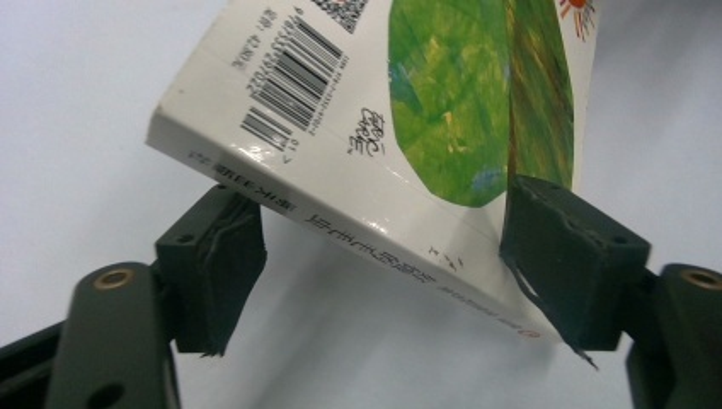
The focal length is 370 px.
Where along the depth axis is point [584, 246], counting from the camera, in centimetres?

7.1 centimetres.

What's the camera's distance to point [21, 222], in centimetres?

13.6 centimetres.

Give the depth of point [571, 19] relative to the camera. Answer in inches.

6.1 inches.

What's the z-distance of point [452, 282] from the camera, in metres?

0.090 metres.

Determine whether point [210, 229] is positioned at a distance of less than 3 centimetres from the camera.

No.

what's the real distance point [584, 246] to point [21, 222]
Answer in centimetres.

18.1 centimetres.

